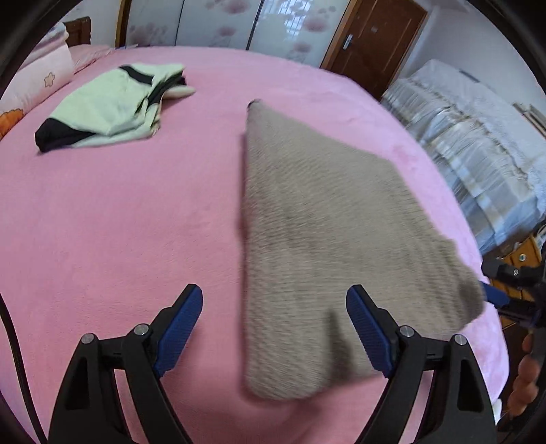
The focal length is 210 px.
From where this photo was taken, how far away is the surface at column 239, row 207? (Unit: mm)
220 mm.
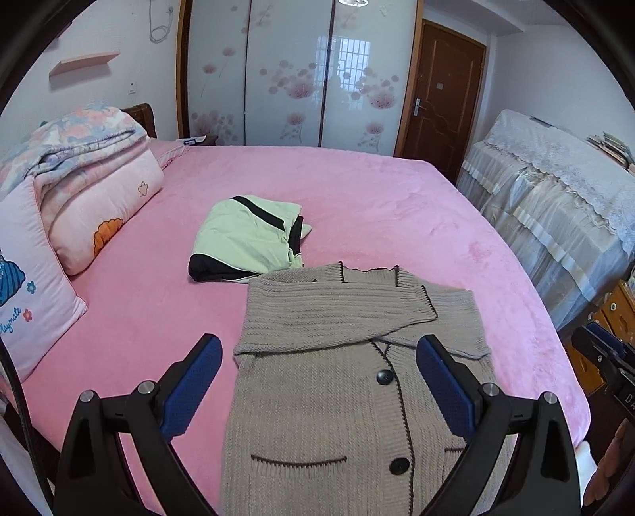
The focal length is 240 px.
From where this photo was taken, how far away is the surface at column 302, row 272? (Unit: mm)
533 mm.
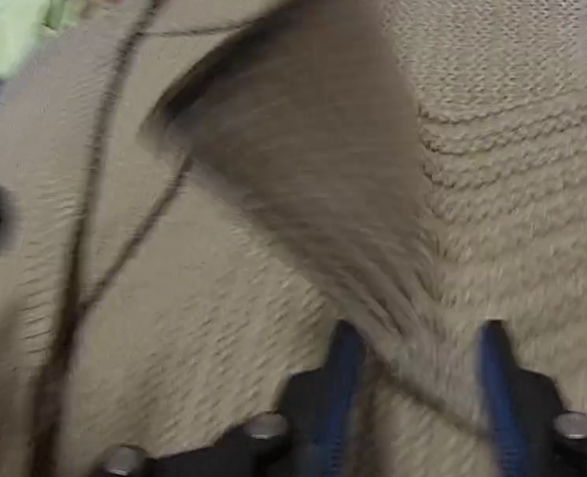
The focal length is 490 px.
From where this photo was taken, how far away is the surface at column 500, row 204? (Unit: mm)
137 mm.
